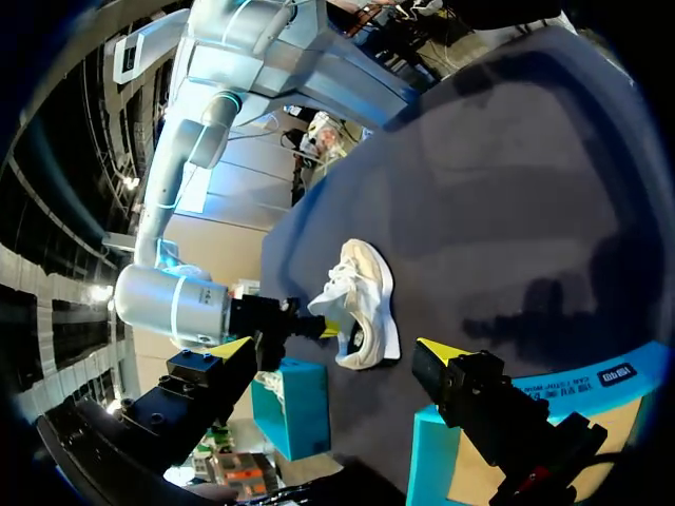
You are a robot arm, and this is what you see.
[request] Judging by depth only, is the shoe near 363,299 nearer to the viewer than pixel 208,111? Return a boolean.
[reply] True
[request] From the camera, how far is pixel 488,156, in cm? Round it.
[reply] 30 centimetres.
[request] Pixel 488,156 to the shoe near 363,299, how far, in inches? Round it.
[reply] 14 inches.
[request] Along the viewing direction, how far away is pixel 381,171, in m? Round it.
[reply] 0.53 metres.
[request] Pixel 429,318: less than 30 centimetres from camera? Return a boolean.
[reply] False
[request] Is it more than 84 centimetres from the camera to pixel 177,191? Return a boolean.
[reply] False
